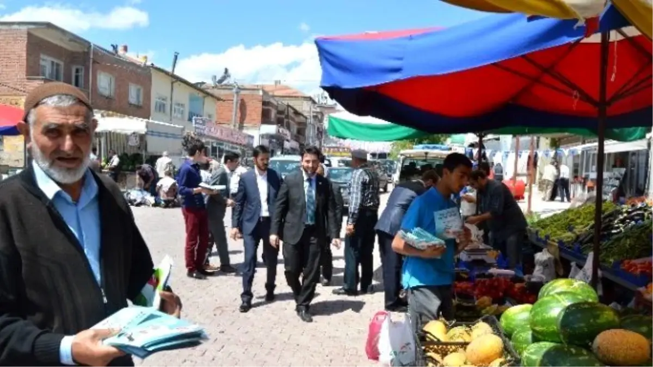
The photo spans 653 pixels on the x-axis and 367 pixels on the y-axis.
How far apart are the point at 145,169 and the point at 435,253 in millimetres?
19102

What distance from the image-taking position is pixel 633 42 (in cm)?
459

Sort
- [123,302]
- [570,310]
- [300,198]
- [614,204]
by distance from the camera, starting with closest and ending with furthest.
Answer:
1. [123,302]
2. [570,310]
3. [300,198]
4. [614,204]

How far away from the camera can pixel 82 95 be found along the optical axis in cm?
225

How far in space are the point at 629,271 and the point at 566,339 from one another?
3.23 meters

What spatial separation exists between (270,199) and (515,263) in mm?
3475

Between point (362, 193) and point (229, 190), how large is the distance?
148 inches

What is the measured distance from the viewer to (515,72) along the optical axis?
499cm

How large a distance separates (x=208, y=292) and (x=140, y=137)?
18547mm

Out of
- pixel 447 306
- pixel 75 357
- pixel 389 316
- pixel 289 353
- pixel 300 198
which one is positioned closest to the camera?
pixel 75 357

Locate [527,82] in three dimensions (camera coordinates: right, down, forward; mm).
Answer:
(2056, -1038, 5871)

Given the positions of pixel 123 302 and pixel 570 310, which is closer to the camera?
pixel 123 302

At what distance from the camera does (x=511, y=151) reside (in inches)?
1101

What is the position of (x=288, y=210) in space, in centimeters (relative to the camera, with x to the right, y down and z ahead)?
(-47, 34, 708)

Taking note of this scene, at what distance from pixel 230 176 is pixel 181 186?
10.6 ft

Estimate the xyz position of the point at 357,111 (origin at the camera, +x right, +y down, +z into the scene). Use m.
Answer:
(0.28, -0.66, 5.24)

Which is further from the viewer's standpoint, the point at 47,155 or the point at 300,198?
the point at 300,198

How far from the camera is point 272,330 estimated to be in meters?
6.51

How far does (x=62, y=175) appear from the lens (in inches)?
84.0

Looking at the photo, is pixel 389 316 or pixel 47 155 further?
pixel 389 316

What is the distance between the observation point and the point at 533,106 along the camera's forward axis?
675 cm

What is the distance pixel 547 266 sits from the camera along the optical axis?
22.3 ft

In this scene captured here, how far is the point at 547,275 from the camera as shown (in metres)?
6.62
